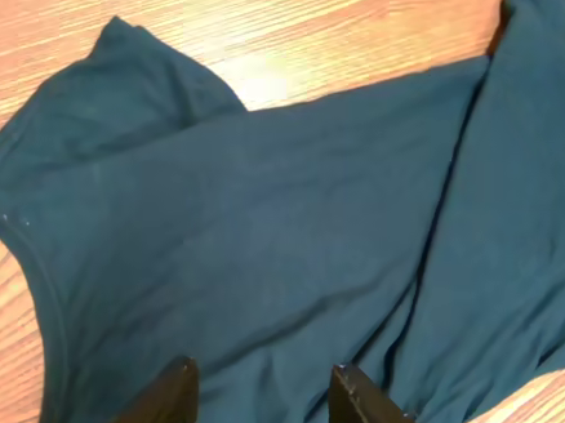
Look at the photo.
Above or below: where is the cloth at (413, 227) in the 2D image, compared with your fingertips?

In the 2D image, the cloth at (413, 227) is above the fingertips.

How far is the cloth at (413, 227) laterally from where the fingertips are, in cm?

From here, 12.7 cm to the right.

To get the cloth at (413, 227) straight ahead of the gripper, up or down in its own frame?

The gripper should go down.

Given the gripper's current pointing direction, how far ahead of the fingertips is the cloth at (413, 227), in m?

Looks like 0.258 m.

